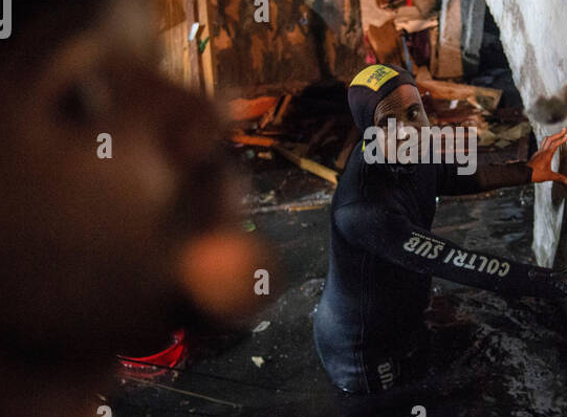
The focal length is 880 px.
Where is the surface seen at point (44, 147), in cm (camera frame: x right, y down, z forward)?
(-19, -5, 76)

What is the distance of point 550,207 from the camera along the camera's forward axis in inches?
211

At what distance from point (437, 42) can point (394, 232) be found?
5.74 metres

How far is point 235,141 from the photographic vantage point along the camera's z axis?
8284 mm

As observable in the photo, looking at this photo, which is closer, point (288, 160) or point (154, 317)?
point (154, 317)

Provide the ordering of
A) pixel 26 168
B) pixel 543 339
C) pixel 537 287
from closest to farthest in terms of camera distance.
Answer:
pixel 26 168, pixel 537 287, pixel 543 339

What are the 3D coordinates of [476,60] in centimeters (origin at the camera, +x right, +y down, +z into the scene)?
(205, -159, 918)

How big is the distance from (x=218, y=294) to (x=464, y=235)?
564cm

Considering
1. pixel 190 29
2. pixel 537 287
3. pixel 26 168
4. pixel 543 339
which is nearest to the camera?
pixel 26 168

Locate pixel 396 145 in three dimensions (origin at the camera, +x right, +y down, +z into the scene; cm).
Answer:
(56, -31, 430)

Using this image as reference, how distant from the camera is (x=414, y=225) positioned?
430cm

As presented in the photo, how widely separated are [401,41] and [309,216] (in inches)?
131

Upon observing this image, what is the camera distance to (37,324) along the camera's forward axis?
30.7 inches

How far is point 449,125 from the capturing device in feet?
26.1

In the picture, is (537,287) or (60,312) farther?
(537,287)

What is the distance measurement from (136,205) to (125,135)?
0.06 metres

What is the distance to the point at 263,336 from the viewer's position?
5419mm

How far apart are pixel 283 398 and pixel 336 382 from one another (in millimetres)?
309

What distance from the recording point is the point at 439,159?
4.98m

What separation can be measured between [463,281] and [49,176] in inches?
139

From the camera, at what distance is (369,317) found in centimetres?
459

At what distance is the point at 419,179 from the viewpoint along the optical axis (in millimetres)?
4656

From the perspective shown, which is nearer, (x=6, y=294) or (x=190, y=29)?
(x=6, y=294)
